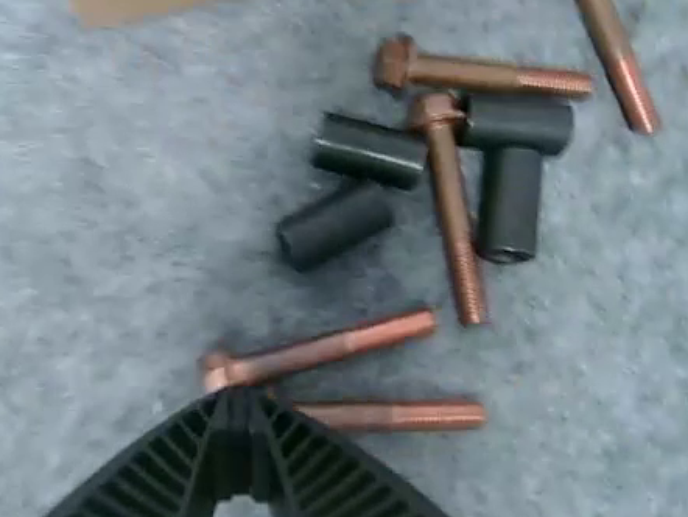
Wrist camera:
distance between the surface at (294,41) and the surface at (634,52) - 120 millimeters.
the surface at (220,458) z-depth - 118 millimeters.
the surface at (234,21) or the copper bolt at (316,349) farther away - The surface at (234,21).
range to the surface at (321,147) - 221 millimeters.
